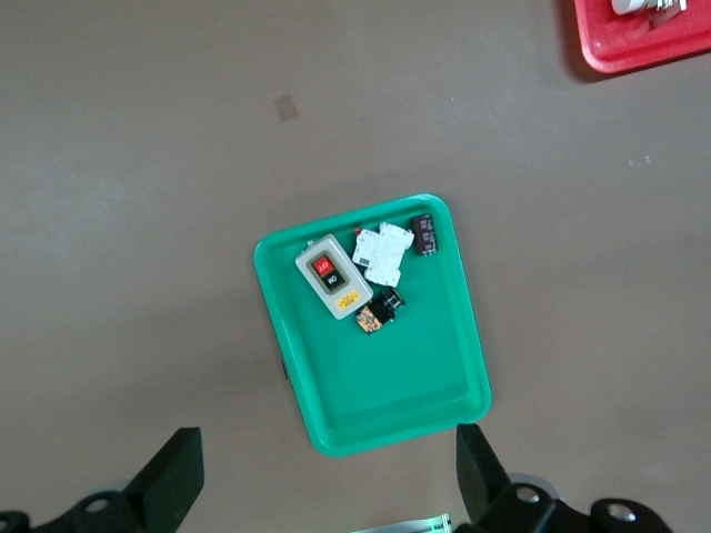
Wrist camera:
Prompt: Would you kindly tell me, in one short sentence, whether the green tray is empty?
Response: No, there are several items in it.

Prompt: How far is the surface at <262, 496> from me, looking through this camera?
Response: approximately 65.4 centimetres

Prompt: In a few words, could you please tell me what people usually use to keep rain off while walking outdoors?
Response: An umbrella or a raincoat.

Prompt: What's the z-distance of the green tray located at <390, 376> from the camera?
Response: approximately 62.0 centimetres

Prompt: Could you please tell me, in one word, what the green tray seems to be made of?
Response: Plastic

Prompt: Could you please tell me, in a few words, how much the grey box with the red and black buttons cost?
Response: Sorry, the photo can't show that.

